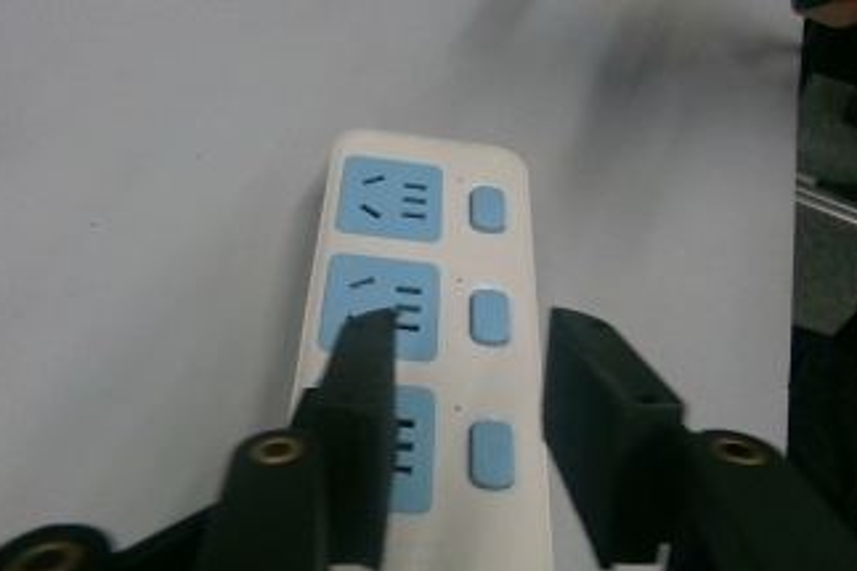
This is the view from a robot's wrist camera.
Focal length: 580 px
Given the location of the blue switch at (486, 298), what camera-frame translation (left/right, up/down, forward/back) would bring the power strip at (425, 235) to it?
Right by 0.019 m, then down by 0.021 m, then back by 0.010 m.
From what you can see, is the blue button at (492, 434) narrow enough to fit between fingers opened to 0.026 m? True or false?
True.
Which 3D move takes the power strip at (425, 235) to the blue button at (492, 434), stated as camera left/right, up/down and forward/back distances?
Right by 0.018 m, then down by 0.058 m, then back by 0.030 m.
